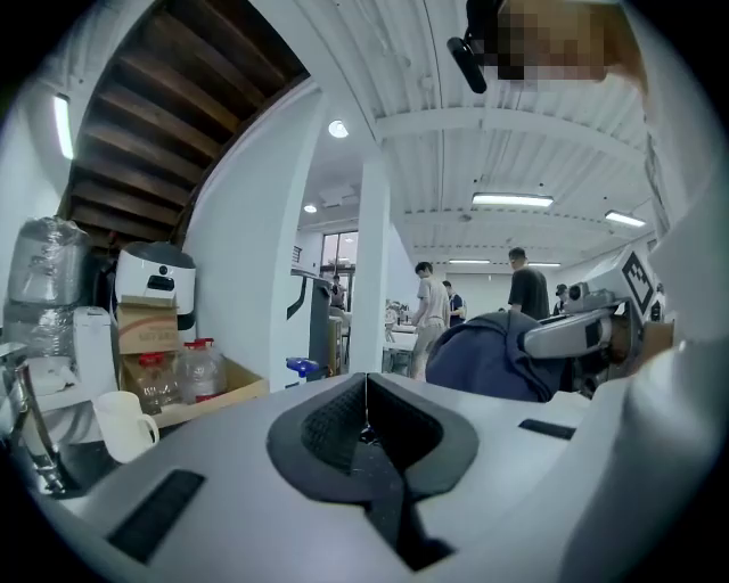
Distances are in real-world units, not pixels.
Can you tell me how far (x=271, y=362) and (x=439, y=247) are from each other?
14.960 ft

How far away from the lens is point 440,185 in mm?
2143

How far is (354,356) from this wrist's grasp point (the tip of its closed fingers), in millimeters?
1405

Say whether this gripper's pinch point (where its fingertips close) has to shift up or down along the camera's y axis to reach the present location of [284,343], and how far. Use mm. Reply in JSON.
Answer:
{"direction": "down", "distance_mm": 195}

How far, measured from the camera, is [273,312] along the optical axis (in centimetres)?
68.8

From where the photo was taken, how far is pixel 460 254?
13.280ft

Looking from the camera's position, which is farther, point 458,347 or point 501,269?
point 501,269

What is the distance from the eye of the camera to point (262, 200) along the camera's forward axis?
81.3cm

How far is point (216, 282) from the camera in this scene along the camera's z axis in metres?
0.896

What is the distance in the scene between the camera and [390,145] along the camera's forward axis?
1.590 meters

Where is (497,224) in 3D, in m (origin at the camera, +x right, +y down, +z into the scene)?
(2.691, -1.317, 2.851)

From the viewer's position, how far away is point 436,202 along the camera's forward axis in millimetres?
2586

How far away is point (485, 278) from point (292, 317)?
4.654 metres

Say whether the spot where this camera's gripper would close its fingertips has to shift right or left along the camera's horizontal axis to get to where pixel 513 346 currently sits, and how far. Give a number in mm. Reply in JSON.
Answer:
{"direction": "right", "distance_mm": 120}

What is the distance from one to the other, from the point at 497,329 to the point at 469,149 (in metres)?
2.349

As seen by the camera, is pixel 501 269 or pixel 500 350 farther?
pixel 501 269

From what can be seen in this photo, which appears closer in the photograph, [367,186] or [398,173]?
[367,186]

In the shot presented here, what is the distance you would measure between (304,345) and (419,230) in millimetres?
3391

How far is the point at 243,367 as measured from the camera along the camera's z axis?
711 millimetres

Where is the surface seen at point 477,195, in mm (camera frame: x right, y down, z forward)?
(1424, -1188, 1767)

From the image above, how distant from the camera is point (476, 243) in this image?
3.812 m

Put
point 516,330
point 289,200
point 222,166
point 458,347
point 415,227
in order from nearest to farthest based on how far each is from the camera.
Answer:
point 516,330 → point 458,347 → point 289,200 → point 222,166 → point 415,227

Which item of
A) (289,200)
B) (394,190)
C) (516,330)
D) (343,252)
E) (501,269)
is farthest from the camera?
(343,252)

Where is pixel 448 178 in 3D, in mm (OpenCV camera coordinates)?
(1156, -1538, 1984)

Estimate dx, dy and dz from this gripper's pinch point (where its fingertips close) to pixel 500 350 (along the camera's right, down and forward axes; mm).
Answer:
(113, 0, 15)

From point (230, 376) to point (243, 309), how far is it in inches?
15.15

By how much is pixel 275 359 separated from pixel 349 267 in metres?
5.335
